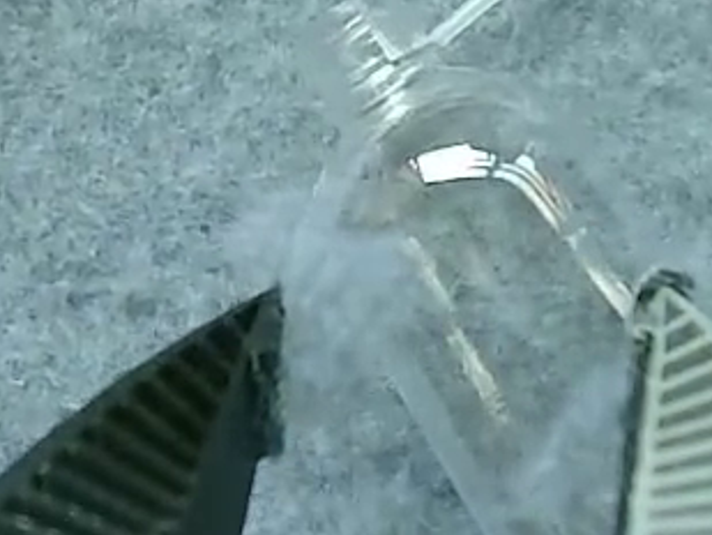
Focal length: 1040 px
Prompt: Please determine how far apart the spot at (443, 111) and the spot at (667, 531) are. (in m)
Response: 0.083 metres

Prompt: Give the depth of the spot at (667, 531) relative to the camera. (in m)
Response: 0.092 metres

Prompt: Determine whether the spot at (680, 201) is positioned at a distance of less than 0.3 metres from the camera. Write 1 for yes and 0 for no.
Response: 1

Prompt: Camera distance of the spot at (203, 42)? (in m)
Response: 0.170 metres

